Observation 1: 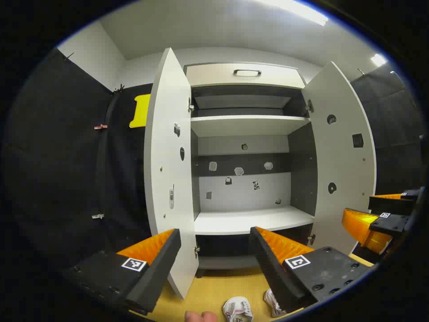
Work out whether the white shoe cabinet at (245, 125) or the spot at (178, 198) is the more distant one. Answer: the white shoe cabinet at (245, 125)
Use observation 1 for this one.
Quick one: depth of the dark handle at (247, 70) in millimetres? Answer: about 492 millimetres
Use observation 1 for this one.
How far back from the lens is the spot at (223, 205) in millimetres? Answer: about 709 millimetres
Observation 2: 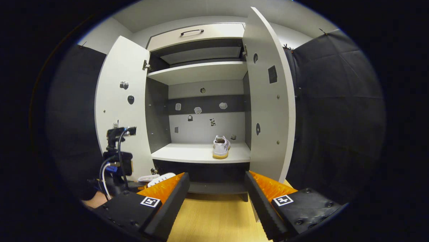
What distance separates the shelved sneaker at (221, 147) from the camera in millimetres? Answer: about 475 millimetres
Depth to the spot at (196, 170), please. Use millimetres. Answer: about 681 millimetres
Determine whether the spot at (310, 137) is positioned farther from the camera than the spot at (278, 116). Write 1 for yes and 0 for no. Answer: 1
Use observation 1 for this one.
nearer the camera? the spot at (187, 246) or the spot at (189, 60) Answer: the spot at (187, 246)
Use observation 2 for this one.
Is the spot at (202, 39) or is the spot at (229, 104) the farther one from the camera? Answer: the spot at (229, 104)
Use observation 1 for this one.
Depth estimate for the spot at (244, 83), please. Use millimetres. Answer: about 492 millimetres
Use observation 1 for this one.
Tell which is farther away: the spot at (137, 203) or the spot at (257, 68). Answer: the spot at (137, 203)
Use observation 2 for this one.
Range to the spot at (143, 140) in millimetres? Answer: about 438 millimetres
